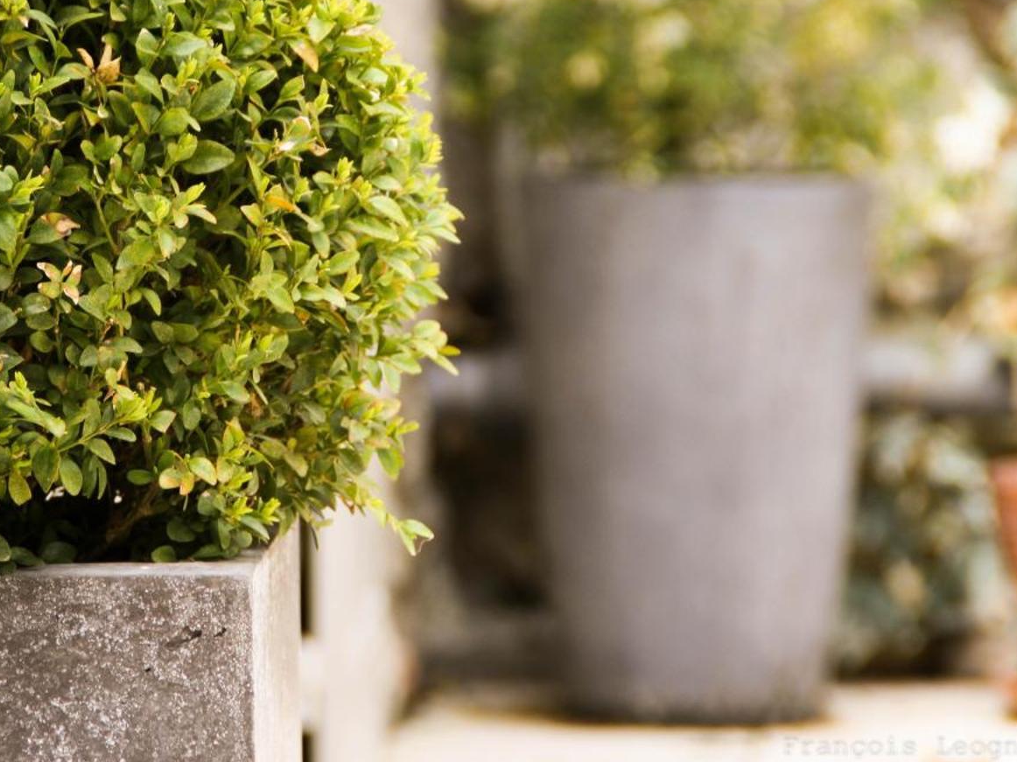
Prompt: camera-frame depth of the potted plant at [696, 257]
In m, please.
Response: 2.49 metres

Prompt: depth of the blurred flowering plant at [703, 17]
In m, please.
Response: 2.54 metres

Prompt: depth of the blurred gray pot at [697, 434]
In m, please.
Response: 2.50 metres

